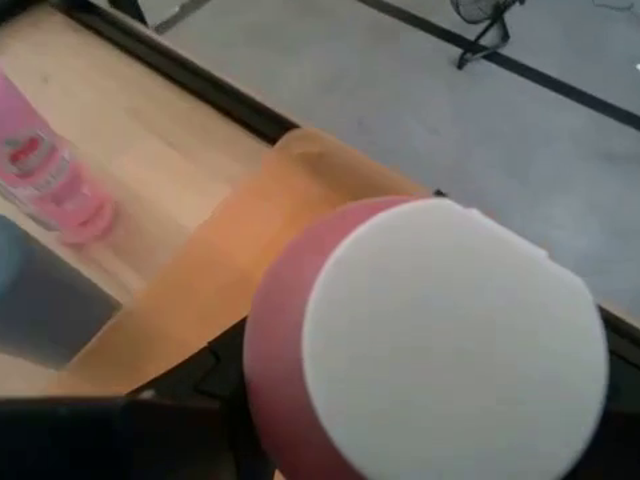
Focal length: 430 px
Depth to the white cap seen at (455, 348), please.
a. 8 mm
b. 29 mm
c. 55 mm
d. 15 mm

c. 55 mm

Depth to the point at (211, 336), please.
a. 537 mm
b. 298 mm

b. 298 mm

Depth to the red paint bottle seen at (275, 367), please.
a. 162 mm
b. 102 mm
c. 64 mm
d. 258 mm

c. 64 mm

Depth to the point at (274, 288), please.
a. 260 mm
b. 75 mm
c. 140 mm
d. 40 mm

b. 75 mm

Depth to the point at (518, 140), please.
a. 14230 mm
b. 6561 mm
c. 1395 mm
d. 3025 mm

c. 1395 mm

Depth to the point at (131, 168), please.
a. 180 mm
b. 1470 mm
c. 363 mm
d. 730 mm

c. 363 mm

